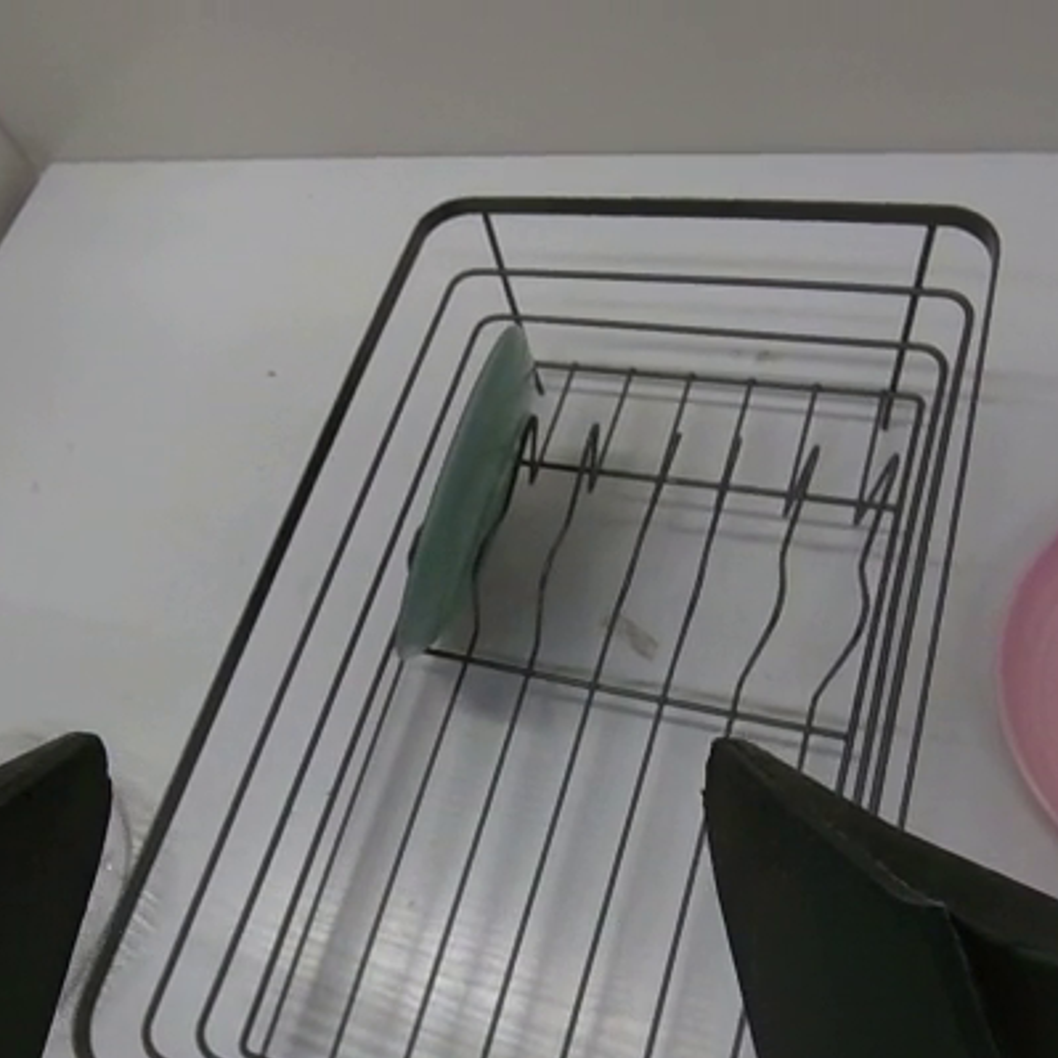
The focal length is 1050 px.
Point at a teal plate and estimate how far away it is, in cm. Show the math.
Position in the image: (468, 491)
Endpoints: (417, 650), (522, 336)
Span in the image = sqrt((522 - 417)^2 + (650 - 336)^2) = 331 px
Actual span: about 13.5 cm
Distance = focal length * actual span / span in the image = 1050 * 13.5 / 331 = 42.8 cm
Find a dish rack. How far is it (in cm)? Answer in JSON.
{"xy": [414, 961], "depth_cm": 44.8}
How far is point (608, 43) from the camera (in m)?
0.561
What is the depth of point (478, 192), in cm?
65.0
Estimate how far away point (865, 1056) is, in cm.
9.2
